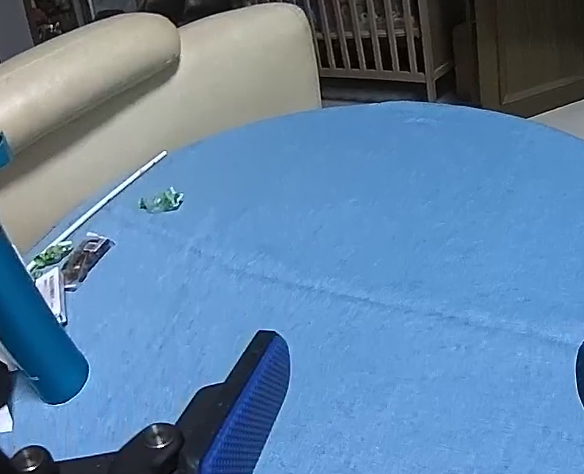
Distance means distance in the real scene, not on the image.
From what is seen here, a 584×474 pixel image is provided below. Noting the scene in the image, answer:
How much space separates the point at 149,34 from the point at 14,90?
10.99 inches

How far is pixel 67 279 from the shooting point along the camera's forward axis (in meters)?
0.592

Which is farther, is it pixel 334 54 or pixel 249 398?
pixel 334 54

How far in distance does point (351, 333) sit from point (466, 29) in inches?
83.12

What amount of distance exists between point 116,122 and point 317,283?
51.9 cm

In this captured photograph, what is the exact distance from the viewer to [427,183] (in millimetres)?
589

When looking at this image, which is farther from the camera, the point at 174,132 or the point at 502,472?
the point at 174,132

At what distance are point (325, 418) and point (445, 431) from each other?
90mm

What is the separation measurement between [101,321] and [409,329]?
1.108 feet

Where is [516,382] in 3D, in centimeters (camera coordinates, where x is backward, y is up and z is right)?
(-32.7, -11.3, 16.2)

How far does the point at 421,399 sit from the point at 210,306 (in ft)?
0.797

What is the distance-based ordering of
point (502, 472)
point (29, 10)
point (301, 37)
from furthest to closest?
point (29, 10)
point (301, 37)
point (502, 472)

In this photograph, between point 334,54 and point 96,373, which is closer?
point 96,373

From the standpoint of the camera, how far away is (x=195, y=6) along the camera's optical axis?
3.057 m

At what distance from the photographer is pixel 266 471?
0.327 meters

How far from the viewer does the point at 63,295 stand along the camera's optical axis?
0.567m

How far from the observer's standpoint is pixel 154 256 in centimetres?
60.0

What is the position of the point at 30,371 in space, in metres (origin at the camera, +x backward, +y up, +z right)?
(-0.404, -0.126, -0.256)

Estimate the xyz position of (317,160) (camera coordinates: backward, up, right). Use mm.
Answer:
(-712, 111, 36)

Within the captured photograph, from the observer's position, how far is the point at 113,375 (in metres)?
0.443

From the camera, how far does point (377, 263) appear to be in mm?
487

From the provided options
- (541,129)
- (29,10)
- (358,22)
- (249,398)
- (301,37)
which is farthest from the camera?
(29,10)

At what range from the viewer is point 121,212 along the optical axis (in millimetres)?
720
